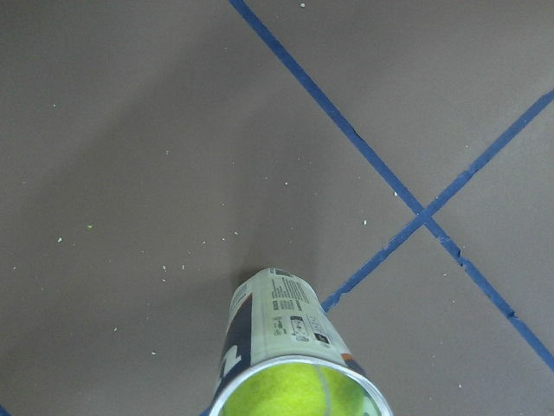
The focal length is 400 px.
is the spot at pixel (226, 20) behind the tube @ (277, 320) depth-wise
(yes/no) Yes.
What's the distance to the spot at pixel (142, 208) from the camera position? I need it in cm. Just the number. 35.3
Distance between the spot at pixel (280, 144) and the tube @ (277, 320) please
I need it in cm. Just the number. 18.5
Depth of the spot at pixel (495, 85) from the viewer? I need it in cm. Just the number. 36.3
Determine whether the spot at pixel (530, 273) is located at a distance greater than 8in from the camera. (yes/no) Yes.
